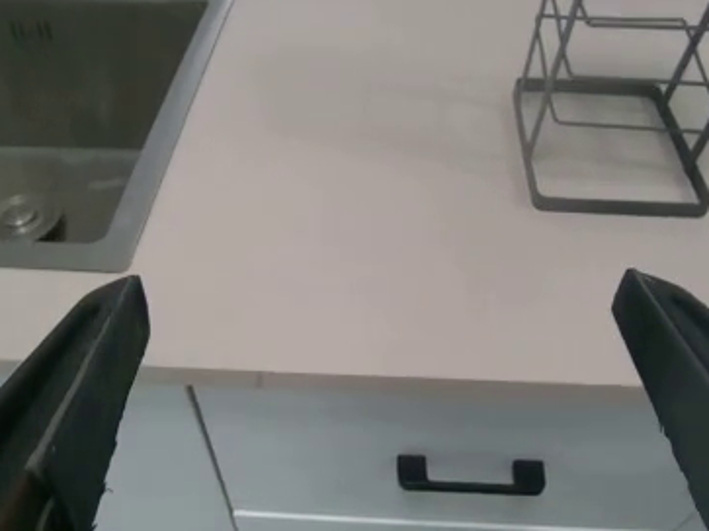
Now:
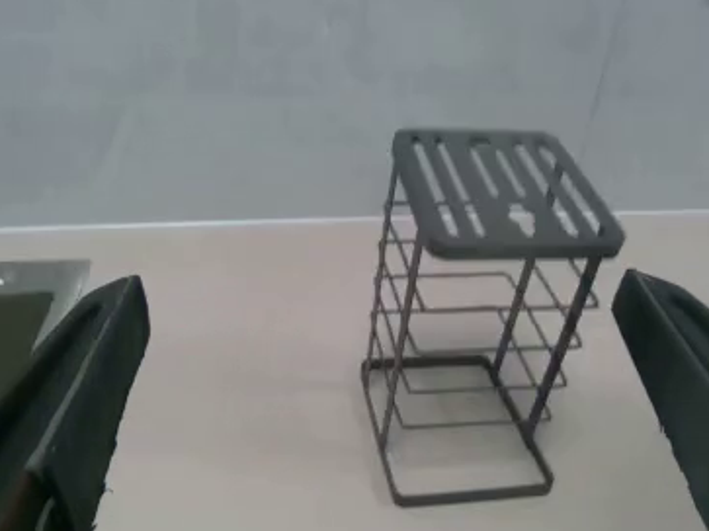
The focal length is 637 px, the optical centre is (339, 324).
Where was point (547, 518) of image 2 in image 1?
[697, 239]
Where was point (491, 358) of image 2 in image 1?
[662, 87]
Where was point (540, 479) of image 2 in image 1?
[695, 200]
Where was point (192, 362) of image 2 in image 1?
[341, 69]
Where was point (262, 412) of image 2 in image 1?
[408, 117]
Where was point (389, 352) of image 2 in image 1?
[547, 75]
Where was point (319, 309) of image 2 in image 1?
[475, 33]
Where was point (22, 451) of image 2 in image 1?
on the gripper
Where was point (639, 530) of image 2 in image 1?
out of view
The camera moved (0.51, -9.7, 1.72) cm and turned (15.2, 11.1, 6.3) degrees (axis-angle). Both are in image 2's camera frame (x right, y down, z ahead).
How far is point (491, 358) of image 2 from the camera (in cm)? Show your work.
Match in image 1: (662, 87)
Lens distortion: small
Corrected for the turn = (662, 87) rotated by (-15.2, -11.1, -6.3) degrees = (489, 253)
Disparity in y = 253 − 358 = -105 px
Pixels from centre = 253 − 324 = -71 px
Depth = (focal length × move down − pixels from centre × move ahead) / disparity = (637 × (-9.7) − (-71) × 1.72) / (-105) = (-6178.9 − (-122.12)) / (-105) = -6056.78 / (-105) = 57.7 cm
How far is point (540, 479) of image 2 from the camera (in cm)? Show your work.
Match in image 1: (695, 200)
Lens distortion: small
Corrected for the turn = (695, 200) rotated by (-15.2, -11.1, -6.3) degrees = (536, 346)
Disparity in y = 346 − 479 = -133 px
Pixels from centre = 346 − 324 = 22 px
Depth = (focal length × move down − pixels from centre × move ahead) / disparity = (637 × (-9.7) − 22 × 1.72) / (-133) = (-6178.9 − 37.84) / (-133) = -6216.74 / (-133) = 46.7 cm
